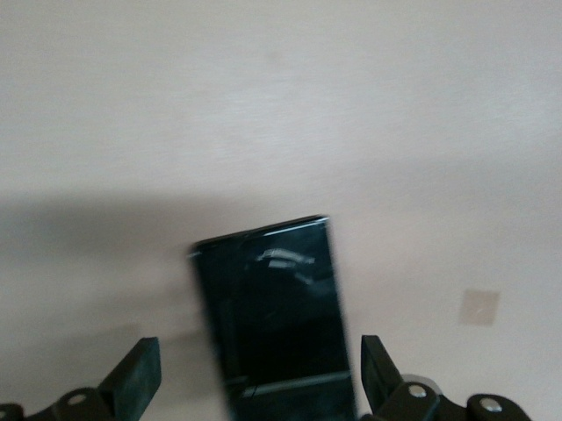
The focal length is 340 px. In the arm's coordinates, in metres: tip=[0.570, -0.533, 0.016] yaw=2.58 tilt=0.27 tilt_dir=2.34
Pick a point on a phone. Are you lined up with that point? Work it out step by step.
Phone: pixel (271, 307)
Spot straight below the gripper: (257, 330)
Offset right in the picture ≈ 0.008 m
Offset up in the picture ≈ 0.012 m
Picture right, in the arm's axes = (cos(yaw), sin(yaw)) = (cos(2.58), sin(2.58)) = (-0.846, 0.533)
Picture up, in the arm's axes = (-sin(yaw), cos(yaw)) = (-0.533, -0.846)
Move = offset right * picture right + offset up * picture up = 0.008 * (-0.846, 0.533) + 0.012 * (-0.533, -0.846) = (-0.013, -0.006) m
Target = tip + move = (0.570, -0.533) + (-0.013, -0.006) = (0.557, -0.539) m
Distance to move = sqrt((-0.013)^2 + (-0.006)^2) = 0.014 m
Lined up (within 0.02 m)? 0.014 < 0.02, so yes
